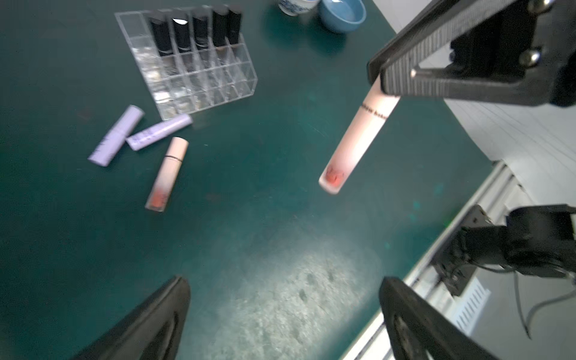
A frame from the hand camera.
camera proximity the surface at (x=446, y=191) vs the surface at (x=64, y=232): the surface at (x=64, y=232)
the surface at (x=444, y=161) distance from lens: 458 mm
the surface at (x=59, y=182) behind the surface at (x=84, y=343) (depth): 30 mm
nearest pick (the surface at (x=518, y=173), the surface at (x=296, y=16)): the surface at (x=296, y=16)
